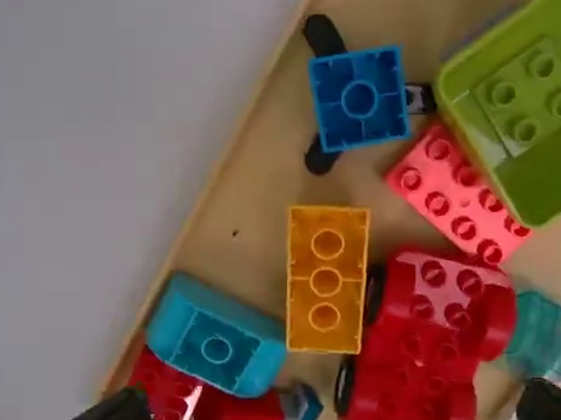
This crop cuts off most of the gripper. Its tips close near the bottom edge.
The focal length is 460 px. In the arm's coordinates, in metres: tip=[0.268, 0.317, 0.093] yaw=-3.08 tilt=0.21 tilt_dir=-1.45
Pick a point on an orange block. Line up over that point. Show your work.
Orange block: pixel (327, 279)
Spot straight below the gripper: (339, 263)
Gap right in the picture ≈ -0.004 m
Gap up in the picture ≈ -0.008 m
Picture right, in the arm's axes = (cos(yaw), sin(yaw)) = (cos(-3.08), sin(-3.08)) = (-0.998, -0.062)
Picture up, in the arm's axes = (-sin(yaw), cos(yaw)) = (0.062, -0.998)
Move = gap right · picture right + gap up · picture up = -0.004 · (-0.998, -0.062) + (-0.008) · (0.062, -0.998) = (0.003, 0.008) m
New position = tip + move = (0.268, 0.317) + (0.003, 0.008) = (0.271, 0.325) m
Length of the move = √(0.003² + 0.008²) = 0.009 m
Lined up to begin with (within 0.02 m)? 0.009 < 0.02, so yes
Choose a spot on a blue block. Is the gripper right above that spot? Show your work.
Blue block: pixel (360, 99)
Spot straight below the gripper: (339, 263)
Gap right in the picture ≈ 0.008 m
Gap up in the picture ≈ 0.065 m
Picture right, in the arm's axes = (cos(yaw), sin(yaw)) = (cos(-3.08), sin(-3.08)) = (-0.998, -0.062)
Picture up, in the arm's axes = (-sin(yaw), cos(yaw)) = (0.062, -0.998)
Move = gap right · picture right + gap up · picture up = 0.008 · (-0.998, -0.062) + 0.065 · (0.062, -0.998) = (-0.004, -0.065) m
New position = tip + move = (0.268, 0.317) + (-0.004, -0.065) = (0.264, 0.252) m
Length of the move = √((-0.004)² + (-0.065)²) = 0.065 m
Lined up (within 0.02 m)? 0.065 ≥ 0.02, so no
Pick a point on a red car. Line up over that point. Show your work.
Red car: pixel (419, 354)
Spot straight below the gripper: (339, 263)
Gap right in the picture ≈ 0.035 m
Gap up in the picture ≈ -0.043 m
Picture right, in the arm's axes = (cos(yaw), sin(yaw)) = (cos(-3.08), sin(-3.08)) = (-0.998, -0.062)
Picture up, in the arm's axes = (-sin(yaw), cos(yaw)) = (0.062, -0.998)
Move = gap right · picture right + gap up · picture up = 0.035 · (-0.998, -0.062) + (-0.043) · (0.062, -0.998) = (-0.038, 0.041) m
New position = tip + move = (0.268, 0.317) + (-0.038, 0.041) = (0.230, 0.358) m
Length of the move = √((-0.038)² + 0.041²) = 0.056 m
Lined up to begin with (within 0.02 m)? 0.056 ≥ 0.02, so no
